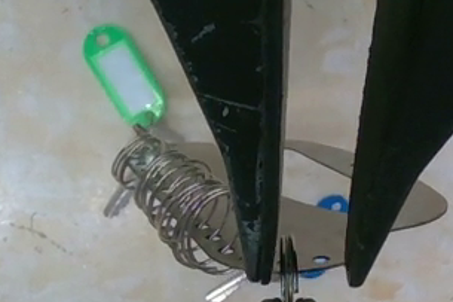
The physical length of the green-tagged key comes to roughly 1.9 inches.
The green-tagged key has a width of 0.9 inches.
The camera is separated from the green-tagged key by 11.7 inches.
